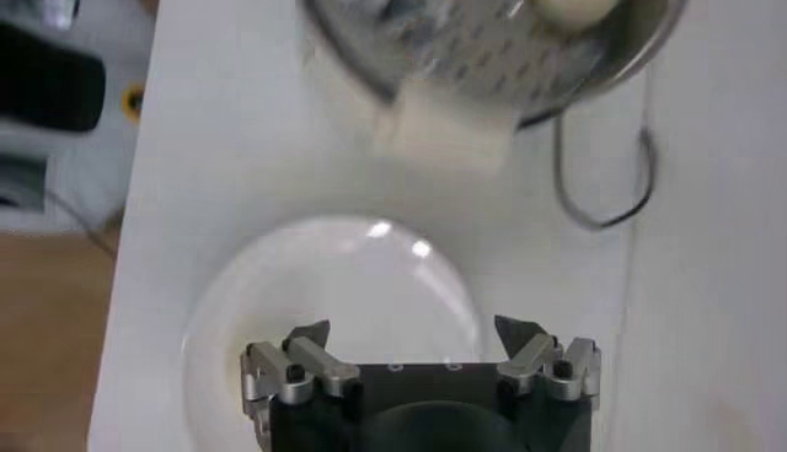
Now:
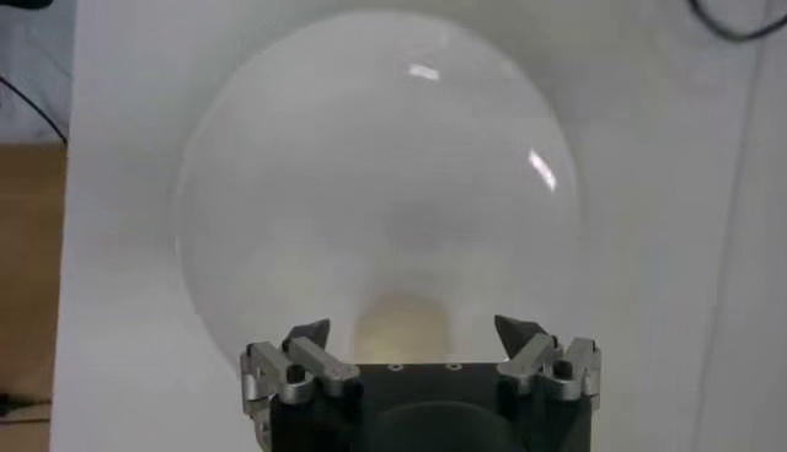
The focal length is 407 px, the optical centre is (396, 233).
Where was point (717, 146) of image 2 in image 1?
[604, 290]
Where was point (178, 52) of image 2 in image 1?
[188, 241]
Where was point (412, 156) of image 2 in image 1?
[354, 309]
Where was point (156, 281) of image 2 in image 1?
[161, 404]
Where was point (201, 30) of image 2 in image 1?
[205, 225]
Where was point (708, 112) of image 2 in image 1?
[595, 264]
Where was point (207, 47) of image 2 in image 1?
[208, 237]
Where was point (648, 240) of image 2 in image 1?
hidden
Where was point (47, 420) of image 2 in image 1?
out of view
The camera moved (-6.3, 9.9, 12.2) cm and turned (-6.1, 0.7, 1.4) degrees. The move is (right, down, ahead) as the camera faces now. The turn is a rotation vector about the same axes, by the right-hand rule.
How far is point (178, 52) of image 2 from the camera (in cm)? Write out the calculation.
In image 1: (188, 241)
Lens distortion: small
With the camera's turn undone = (188, 241) rotated by (6.1, -0.7, -1.4) degrees = (181, 203)
Shift in y = 203 - 52 = 151 px
Pixels from centre = 203 - 233 = -30 px
Depth = (focal length · move down - pixels from centre · move ahead) / shift = (407 · 9.9 - (-30) · 12.2) / 151 = (4029.3 - (-366)) / 151 = 4395.3 / 151 = 29.1 cm
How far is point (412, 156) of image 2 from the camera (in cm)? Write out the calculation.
In image 1: (354, 309)
Lens distortion: small
With the camera's turn undone = (354, 309) rotated by (6.1, -0.7, -1.4) degrees = (351, 266)
Shift in y = 266 - 156 = 110 px
Pixels from centre = 266 - 233 = 33 px
Depth = (focal length · move down - pixels from centre · move ahead) / shift = (407 · 9.9 - 33 · 12.2) / 110 = (4029.3 - 402.6) / 110 = 3626.7 / 110 = 33.0 cm
